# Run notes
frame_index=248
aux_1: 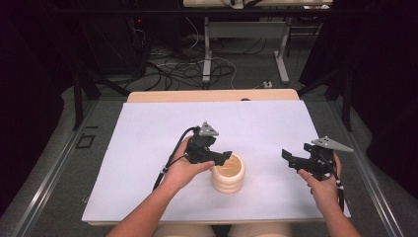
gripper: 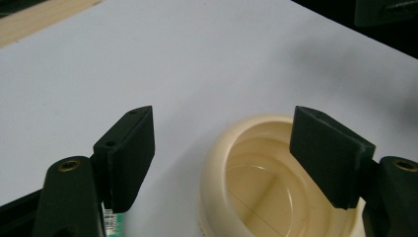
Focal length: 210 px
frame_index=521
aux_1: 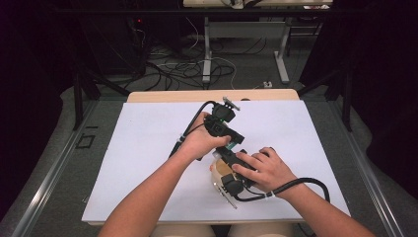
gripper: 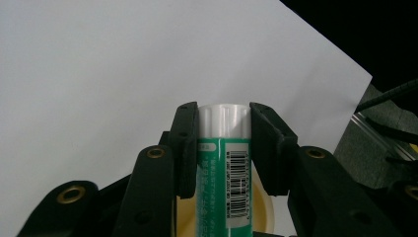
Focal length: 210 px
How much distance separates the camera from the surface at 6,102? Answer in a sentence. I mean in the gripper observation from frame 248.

Judging by eye, the surface at 6,102 is 247 mm from the camera.

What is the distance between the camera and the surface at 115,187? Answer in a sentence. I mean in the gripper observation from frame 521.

The photo places the surface at 115,187 at a depth of 71 mm.

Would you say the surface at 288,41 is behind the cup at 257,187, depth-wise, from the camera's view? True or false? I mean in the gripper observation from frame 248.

true

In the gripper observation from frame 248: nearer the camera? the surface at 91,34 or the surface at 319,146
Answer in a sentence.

From the camera's viewpoint, the closer of the surface at 91,34 and the surface at 319,146 is the surface at 319,146.

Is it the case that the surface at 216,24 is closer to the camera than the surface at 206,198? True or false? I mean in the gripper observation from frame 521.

false

